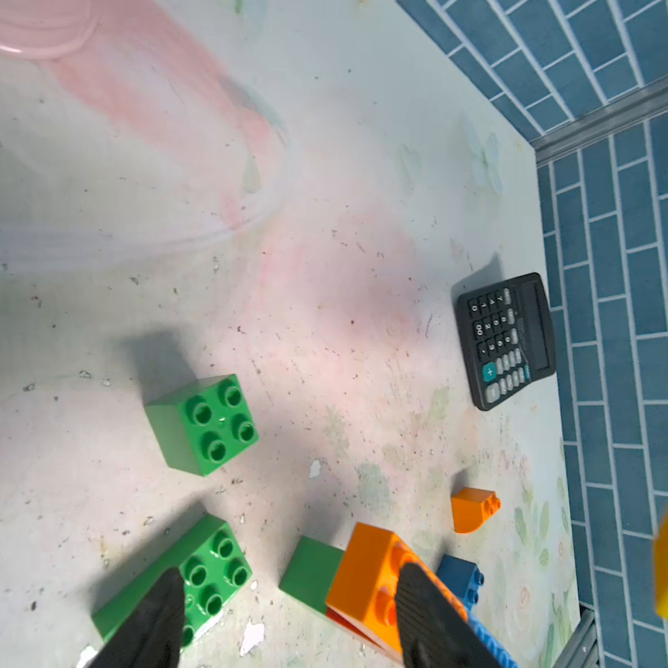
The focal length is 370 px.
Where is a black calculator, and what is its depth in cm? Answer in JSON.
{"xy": [501, 314], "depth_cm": 41.1}
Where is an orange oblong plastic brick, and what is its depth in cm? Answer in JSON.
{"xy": [476, 504], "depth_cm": 33.6}
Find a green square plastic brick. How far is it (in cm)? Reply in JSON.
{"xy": [201, 418], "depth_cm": 15.7}
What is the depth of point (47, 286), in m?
0.158
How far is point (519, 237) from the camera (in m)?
0.539
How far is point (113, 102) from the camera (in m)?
0.182
